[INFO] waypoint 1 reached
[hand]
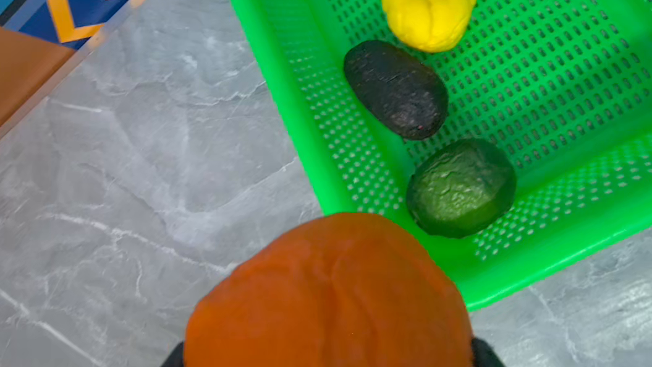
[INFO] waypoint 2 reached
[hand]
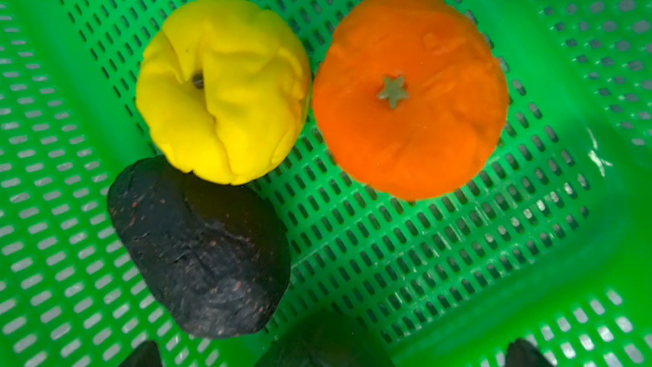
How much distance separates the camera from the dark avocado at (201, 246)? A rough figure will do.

Approximately 16 centimeters

